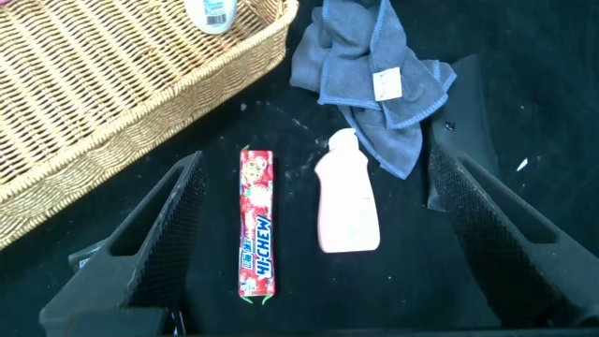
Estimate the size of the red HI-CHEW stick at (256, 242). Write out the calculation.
Physical size ≈ 12.5 cm
Opposite edges: (256, 151), (256, 296)
Size in pixels = 296 − 151 = 145 px
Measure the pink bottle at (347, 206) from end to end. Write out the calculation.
Physical size ≈ 11.4 cm
Opposite edges: (342, 129), (350, 251)
Size in pixels = √((350 − 342)² + (251 − 129)²) = 122 px
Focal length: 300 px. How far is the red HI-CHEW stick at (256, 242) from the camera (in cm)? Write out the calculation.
Distance = focal length × physical size ÷ size in pixels = 300 × 12.5 ÷ 145 = 25.9 cm
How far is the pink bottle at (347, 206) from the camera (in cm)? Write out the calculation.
Distance = focal length × physical size ÷ size in pixels = 300 × 11.4 ÷ 122 = 28.0 cm
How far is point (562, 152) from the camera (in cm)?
35.7
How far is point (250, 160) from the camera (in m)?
0.276
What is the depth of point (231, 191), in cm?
28.2
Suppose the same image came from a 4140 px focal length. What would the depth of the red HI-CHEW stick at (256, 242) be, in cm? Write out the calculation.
Distance = focal length × physical size ÷ size in pixels = 4140 × 12.5 ÷ 145 = 356.9 cm
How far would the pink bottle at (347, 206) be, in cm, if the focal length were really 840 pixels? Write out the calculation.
Distance = focal length × physical size ÷ size in pixels = 840 × 11.4 ÷ 122 = 78.5 cm
